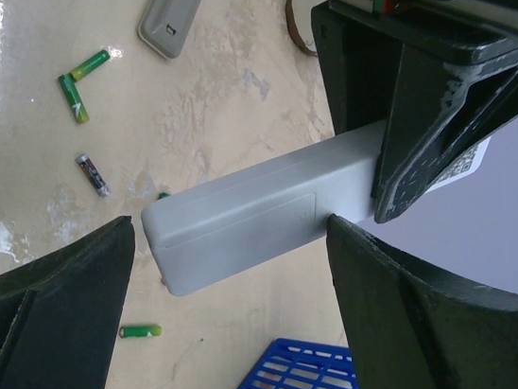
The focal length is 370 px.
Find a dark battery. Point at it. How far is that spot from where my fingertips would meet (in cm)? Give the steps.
Where the fingertips would meet: pixel (229, 222), depth: about 14.9 cm
Dark battery: pixel (84, 162), depth: about 32.6 cm
Ahead = object depth - fingertip depth = 32.6 - 14.9 = 17.7 cm
Right of the fingertips: about -12.9 cm
Down from the fingertips: about -3.2 cm
Distance = sqrt(ahead^2 + right^2 + down^2) = sqrt(17.7^2 + (-12.9)^2 + (-3.2)^2) = 22.1 cm
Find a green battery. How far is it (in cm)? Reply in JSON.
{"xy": [77, 73], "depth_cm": 32.3}
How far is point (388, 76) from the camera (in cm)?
14.0
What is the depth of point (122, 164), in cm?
36.0
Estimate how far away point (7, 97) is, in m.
0.290
